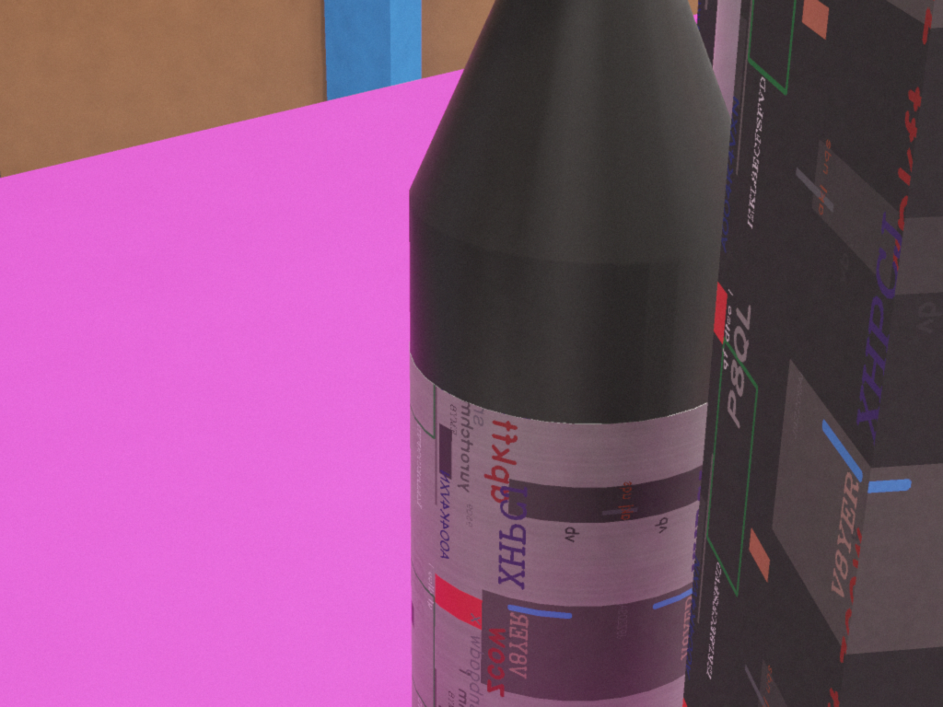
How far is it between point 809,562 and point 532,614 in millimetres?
170

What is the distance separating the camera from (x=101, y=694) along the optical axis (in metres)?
0.488

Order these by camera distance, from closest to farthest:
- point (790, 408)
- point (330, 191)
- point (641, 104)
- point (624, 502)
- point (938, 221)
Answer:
point (938, 221) → point (790, 408) → point (641, 104) → point (624, 502) → point (330, 191)

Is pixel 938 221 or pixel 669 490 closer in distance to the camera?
pixel 938 221

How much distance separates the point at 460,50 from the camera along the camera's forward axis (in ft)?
9.289

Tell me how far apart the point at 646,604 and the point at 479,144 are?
0.108 metres

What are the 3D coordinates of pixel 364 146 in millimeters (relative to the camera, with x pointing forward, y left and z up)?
(965, 64, 124)

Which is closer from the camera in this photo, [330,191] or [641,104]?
[641,104]

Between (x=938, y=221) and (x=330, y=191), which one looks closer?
(x=938, y=221)

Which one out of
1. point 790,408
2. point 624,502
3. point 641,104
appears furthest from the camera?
point 624,502

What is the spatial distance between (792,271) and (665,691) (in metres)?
0.199

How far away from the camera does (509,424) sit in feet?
1.093

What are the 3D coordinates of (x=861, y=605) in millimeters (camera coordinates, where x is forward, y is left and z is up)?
(173, -42, -27)

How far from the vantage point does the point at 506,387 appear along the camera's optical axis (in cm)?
33.0

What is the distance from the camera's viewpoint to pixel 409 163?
93.8 centimetres

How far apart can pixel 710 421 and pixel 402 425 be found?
16.79 inches

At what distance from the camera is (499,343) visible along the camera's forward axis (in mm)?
327

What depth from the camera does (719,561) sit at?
0.223m

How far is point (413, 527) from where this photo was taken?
1.226 ft

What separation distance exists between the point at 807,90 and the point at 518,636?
0.200 m

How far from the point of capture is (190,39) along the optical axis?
2.816 meters

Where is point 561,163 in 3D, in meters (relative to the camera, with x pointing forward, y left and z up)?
(0.314, -0.018, 0.037)
